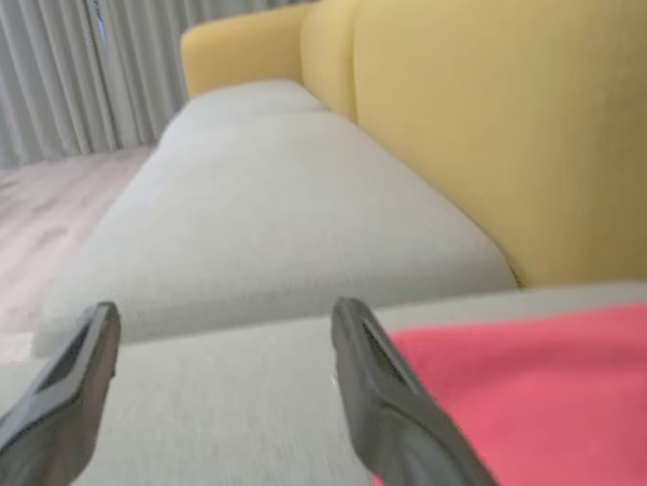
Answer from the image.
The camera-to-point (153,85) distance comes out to 344 centimetres.
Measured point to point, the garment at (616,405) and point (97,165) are 327 centimetres apart.
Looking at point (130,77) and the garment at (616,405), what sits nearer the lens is the garment at (616,405).
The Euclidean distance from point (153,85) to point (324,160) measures 289 centimetres.
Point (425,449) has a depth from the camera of 8 centimetres.
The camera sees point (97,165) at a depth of 308 centimetres.
